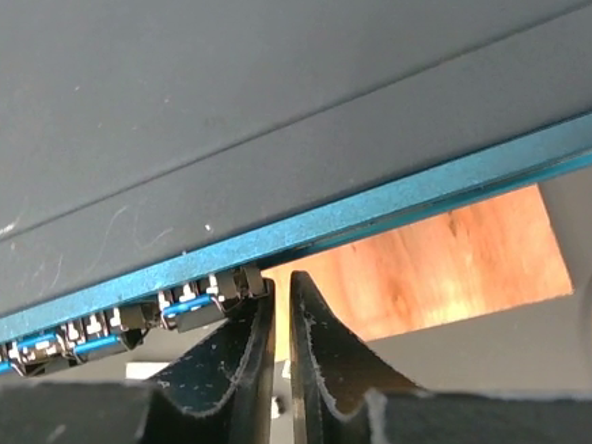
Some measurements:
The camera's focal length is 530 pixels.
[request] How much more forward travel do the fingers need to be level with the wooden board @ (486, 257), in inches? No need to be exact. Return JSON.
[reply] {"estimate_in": 5}
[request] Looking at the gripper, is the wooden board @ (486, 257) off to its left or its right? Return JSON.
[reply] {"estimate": "right"}
